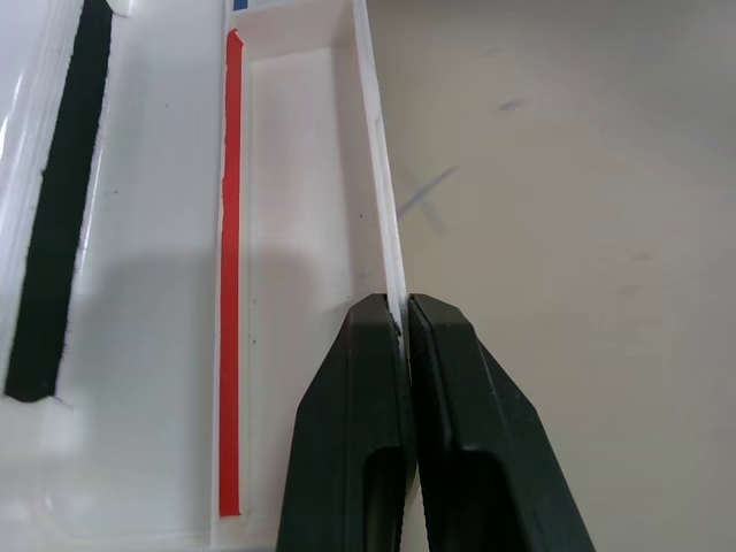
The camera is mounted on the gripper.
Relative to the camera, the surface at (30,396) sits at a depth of 3.9 inches.
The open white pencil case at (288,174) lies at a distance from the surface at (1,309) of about 3.0 inches.
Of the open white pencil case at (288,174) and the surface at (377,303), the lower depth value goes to the surface at (377,303).
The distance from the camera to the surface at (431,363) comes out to 2.7 inches.
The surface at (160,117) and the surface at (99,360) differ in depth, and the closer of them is the surface at (99,360).
